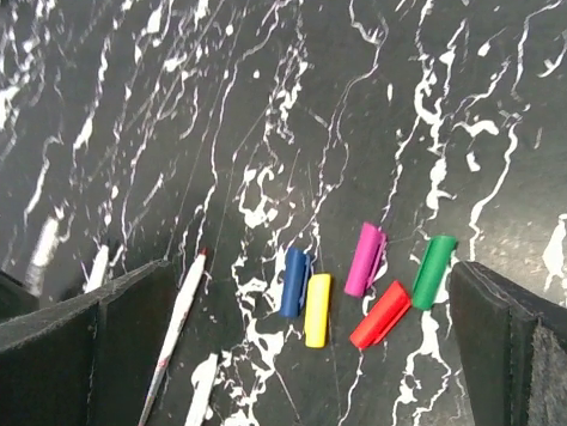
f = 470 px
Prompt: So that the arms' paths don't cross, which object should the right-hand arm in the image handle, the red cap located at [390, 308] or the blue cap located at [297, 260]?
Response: The red cap.

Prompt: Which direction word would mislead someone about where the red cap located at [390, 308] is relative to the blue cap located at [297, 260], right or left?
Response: Left.

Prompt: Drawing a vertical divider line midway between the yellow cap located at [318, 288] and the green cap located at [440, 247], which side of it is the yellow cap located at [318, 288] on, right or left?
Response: Left.

